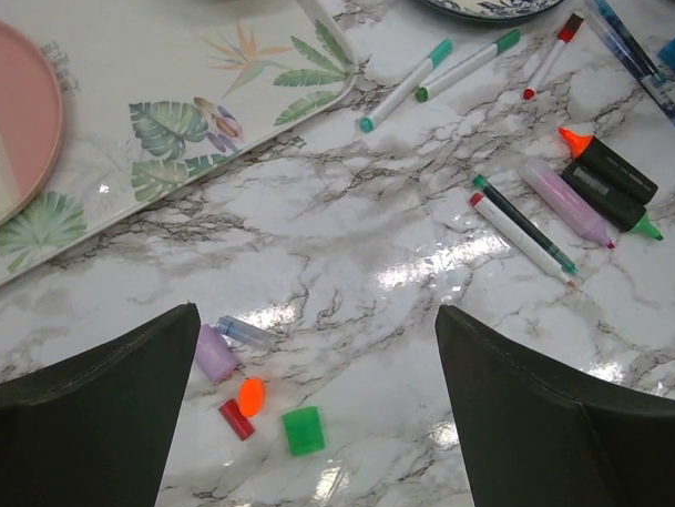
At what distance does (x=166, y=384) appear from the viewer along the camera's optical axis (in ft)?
0.399

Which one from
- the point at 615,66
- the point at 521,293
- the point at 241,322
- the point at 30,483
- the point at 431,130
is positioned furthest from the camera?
the point at 615,66

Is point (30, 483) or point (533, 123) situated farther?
point (533, 123)

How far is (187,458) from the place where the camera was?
31.5cm

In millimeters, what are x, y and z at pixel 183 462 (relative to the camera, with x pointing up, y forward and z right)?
(-153, 314, -114)

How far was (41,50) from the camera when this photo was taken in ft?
1.243

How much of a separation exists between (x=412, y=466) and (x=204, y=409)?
16.3 centimetres

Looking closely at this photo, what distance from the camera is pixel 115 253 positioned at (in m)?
0.348

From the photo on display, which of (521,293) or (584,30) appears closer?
(521,293)

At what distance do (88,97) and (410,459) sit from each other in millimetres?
399

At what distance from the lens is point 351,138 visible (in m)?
0.385

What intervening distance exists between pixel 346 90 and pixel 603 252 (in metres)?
0.263

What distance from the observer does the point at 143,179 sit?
14.12 inches

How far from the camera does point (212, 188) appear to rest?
1.203 ft

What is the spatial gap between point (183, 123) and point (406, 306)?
24.4cm

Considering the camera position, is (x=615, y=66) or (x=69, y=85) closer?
(x=69, y=85)

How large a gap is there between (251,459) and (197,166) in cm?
23.6

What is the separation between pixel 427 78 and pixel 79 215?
325mm

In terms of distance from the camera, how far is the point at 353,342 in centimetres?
34.3

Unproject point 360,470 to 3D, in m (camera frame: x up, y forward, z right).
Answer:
(-0.162, 0.320, 0.017)

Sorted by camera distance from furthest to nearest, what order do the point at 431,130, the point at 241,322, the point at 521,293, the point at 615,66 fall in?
the point at 615,66 > the point at 431,130 > the point at 521,293 > the point at 241,322

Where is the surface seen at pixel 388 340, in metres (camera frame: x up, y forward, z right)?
(-0.069, 0.345, 0.040)

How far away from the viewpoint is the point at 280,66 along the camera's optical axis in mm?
393
